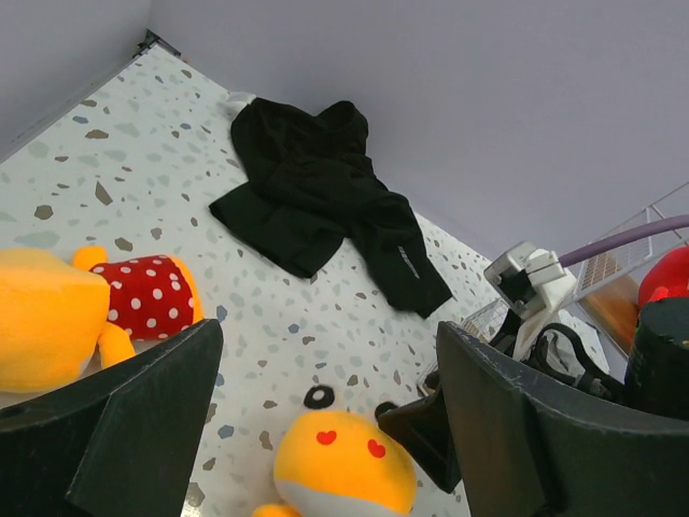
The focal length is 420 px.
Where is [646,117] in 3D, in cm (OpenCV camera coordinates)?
(47.3, -23.1, 66.5)

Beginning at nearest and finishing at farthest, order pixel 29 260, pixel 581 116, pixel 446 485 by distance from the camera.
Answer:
pixel 446 485
pixel 29 260
pixel 581 116

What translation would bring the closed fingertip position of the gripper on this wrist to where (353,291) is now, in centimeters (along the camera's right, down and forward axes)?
(1.1, 1.7, 44.8)

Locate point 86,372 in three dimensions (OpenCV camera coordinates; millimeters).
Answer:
(-222, 92, 347)

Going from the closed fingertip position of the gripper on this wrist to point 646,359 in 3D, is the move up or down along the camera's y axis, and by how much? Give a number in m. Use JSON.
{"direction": "down", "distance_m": 0.025}

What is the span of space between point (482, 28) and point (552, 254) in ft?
1.56

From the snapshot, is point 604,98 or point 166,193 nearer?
point 166,193

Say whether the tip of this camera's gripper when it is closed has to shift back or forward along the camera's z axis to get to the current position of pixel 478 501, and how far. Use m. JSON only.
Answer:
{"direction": "back", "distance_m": 0.045}

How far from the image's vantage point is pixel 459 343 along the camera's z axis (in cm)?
12.1

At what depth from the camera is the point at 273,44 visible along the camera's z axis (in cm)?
65.8

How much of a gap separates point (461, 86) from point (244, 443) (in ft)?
1.95

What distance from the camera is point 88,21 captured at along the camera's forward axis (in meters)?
0.51

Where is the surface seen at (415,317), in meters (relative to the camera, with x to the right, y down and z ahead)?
(0.098, 0.085, 0.645)

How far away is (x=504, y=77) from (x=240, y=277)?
1.649 feet

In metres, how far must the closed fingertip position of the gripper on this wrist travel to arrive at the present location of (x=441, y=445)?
0.19

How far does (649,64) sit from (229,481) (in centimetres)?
77.2

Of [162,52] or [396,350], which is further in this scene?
[162,52]

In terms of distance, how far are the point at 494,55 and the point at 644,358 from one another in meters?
0.55

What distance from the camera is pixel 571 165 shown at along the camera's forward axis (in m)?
0.74

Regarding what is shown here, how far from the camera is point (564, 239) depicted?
852 millimetres

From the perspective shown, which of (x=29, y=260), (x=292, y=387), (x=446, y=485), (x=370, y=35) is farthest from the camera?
(x=370, y=35)

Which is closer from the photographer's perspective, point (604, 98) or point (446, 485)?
point (446, 485)

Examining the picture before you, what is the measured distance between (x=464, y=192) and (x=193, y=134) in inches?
19.36

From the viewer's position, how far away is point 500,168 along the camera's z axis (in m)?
0.76

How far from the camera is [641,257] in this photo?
38.5 centimetres

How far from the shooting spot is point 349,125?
67.6 centimetres

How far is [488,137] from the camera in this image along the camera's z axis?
0.72 m
